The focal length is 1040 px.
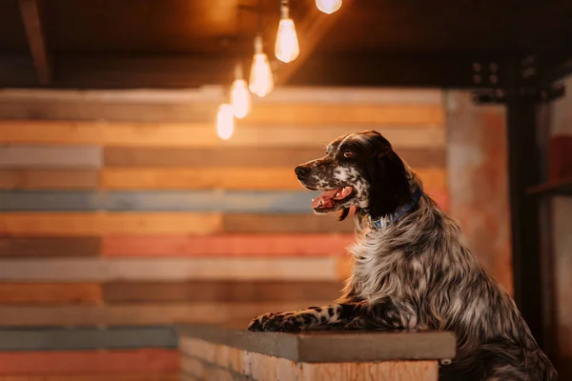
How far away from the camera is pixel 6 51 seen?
6996 millimetres

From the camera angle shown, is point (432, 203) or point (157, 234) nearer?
point (432, 203)

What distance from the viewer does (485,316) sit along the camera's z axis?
133 inches

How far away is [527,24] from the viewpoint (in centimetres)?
655

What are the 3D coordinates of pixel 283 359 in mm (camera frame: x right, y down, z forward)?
(-7, 486, 2980)

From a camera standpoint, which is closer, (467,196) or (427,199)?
(427,199)

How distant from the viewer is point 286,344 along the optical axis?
2854 millimetres

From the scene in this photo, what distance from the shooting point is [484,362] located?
3299mm

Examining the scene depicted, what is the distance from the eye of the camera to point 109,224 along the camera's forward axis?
7.24m

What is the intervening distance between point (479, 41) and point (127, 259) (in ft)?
9.28

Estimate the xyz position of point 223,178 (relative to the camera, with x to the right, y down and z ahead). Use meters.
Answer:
(-0.44, -0.08, 7.34)

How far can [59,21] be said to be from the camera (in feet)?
20.6

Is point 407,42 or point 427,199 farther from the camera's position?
point 407,42

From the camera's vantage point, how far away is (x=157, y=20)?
246 inches

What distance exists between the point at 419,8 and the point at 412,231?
289 cm

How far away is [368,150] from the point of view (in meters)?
3.52

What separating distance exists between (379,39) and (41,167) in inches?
98.2

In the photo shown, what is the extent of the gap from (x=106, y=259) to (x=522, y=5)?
3271mm

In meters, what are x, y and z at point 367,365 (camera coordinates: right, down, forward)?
(0.22, 0.47, 2.78)

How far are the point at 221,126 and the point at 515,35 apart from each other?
2017 mm

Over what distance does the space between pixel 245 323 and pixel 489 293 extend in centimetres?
303

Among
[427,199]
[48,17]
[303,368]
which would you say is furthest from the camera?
[48,17]

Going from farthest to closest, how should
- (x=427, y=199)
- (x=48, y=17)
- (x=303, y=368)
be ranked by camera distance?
(x=48, y=17) > (x=427, y=199) > (x=303, y=368)
